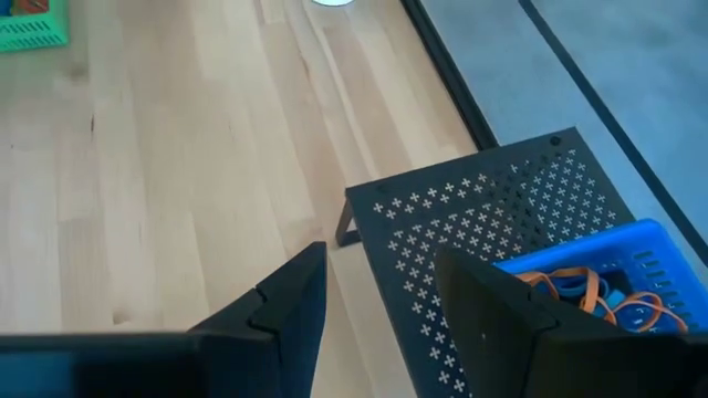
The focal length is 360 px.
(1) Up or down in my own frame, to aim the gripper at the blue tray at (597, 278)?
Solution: down
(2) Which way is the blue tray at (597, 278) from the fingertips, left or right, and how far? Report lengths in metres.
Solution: right 0.158 metres
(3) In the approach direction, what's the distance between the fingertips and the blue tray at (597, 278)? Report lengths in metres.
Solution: 0.114 metres
